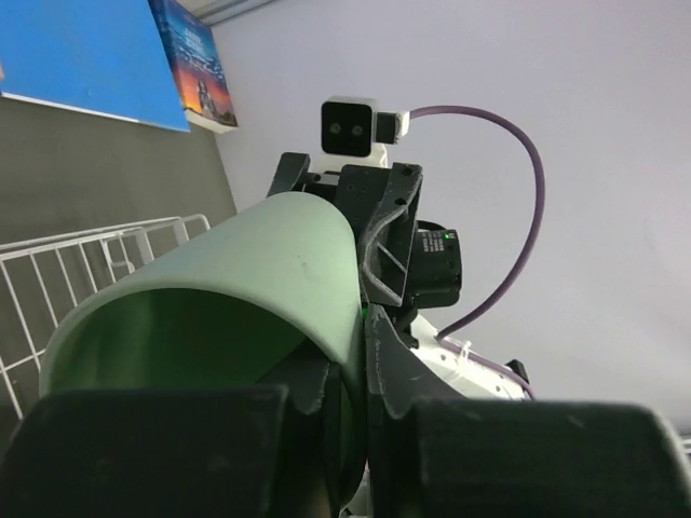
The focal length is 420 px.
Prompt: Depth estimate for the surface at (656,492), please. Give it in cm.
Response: Roughly 2.9 cm from the viewpoint.

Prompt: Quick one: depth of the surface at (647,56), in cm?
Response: 71.0 cm or so.

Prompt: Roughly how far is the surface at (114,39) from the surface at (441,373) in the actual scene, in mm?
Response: 610 mm or so.

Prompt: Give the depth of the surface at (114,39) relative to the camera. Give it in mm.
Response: Estimated at 574 mm.

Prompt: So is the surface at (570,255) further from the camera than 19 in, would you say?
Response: yes

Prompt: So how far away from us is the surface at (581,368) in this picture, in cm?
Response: Depth: 82.0 cm.

